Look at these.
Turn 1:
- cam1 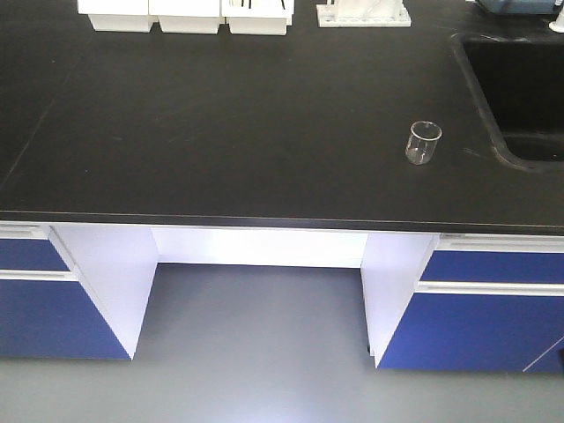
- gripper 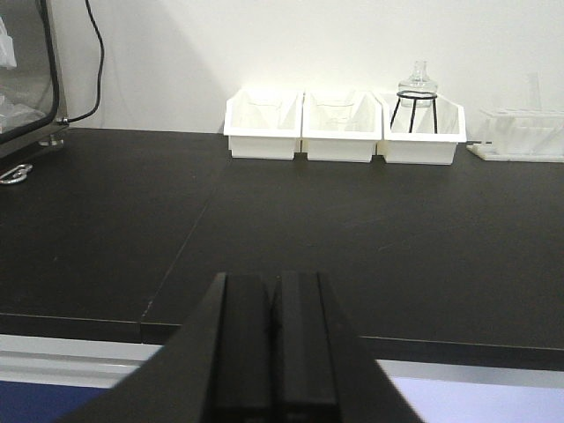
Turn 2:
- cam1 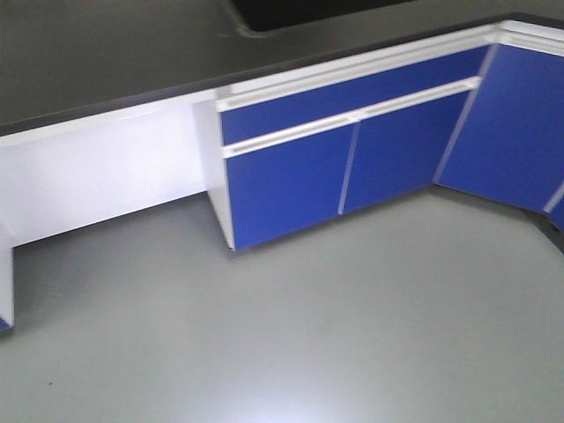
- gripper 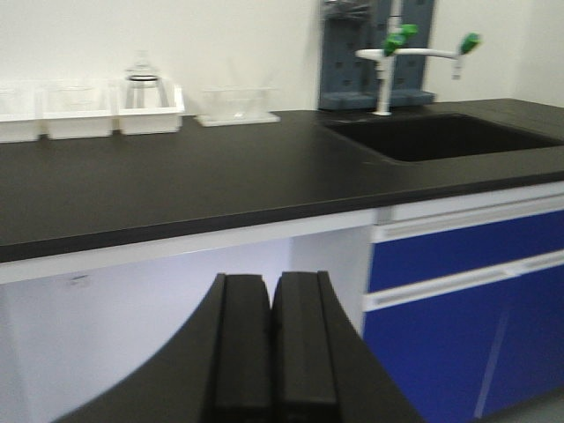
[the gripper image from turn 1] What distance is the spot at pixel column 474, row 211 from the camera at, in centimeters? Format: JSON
{"value_cm": 66.3}

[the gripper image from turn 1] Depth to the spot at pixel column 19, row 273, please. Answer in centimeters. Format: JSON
{"value_cm": 48.3}

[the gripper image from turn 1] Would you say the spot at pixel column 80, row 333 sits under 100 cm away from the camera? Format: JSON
{"value": true}

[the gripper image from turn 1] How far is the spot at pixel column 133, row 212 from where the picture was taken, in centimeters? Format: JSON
{"value_cm": 63.4}

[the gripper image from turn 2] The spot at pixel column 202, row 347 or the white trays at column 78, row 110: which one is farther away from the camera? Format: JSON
{"value": "white trays at column 78, row 110"}

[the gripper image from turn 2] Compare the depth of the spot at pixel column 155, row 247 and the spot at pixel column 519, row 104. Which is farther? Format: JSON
{"value": "spot at pixel column 519, row 104"}

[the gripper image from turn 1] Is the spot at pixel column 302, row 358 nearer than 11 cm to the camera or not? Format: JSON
{"value": true}

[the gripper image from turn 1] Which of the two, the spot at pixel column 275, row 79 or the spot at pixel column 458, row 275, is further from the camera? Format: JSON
{"value": "spot at pixel column 275, row 79"}

